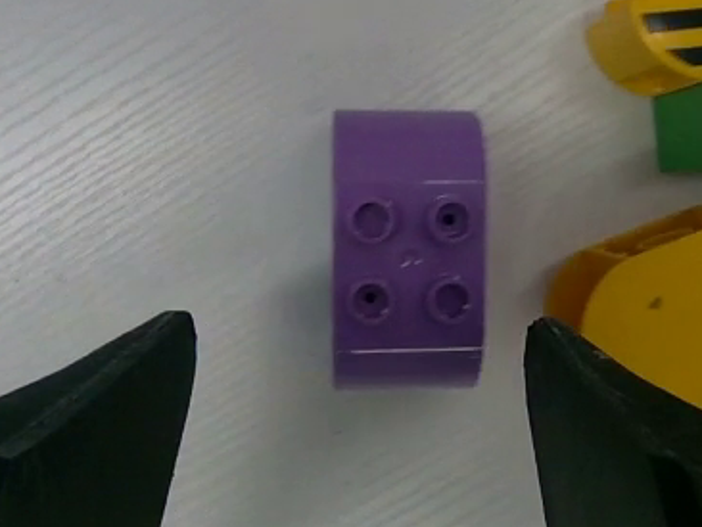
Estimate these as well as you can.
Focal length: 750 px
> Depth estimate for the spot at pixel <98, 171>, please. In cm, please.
It's roughly 18 centimeters from the lens.
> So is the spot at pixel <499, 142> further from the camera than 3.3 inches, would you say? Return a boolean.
true
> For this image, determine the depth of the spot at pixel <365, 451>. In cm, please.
About 19 centimeters.
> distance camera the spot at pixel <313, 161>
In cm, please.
I'd say 19 centimeters.
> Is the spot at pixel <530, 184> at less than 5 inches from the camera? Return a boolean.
false
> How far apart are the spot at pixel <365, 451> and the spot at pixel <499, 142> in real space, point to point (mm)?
85 millimeters
